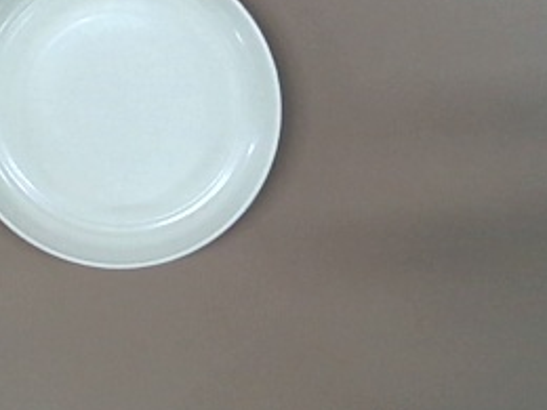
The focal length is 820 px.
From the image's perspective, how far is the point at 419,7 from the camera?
502 mm

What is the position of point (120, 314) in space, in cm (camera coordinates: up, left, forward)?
(-7.3, 10.3, 54.9)

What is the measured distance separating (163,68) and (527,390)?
1.091 ft

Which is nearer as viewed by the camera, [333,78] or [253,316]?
[333,78]

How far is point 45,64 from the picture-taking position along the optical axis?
0.488 metres

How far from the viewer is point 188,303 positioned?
550 millimetres

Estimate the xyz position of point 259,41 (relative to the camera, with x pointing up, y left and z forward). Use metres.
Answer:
(0.097, 0.009, 0.479)

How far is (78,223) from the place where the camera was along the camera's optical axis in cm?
51.8

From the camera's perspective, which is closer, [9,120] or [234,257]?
[9,120]

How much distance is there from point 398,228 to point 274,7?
16.5 cm

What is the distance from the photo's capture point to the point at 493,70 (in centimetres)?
51.8

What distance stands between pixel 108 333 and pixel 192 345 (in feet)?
0.189

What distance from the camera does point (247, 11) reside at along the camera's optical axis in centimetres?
49.3

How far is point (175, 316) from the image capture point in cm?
55.2

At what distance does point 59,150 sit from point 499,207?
0.286 meters

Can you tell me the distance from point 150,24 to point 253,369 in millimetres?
244

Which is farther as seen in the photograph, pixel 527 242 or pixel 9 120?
pixel 527 242

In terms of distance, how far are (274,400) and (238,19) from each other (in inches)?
10.39

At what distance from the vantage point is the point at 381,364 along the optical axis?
0.573 meters

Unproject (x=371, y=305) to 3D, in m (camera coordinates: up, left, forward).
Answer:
(-0.066, -0.064, 0.559)

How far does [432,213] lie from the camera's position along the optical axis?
543 millimetres
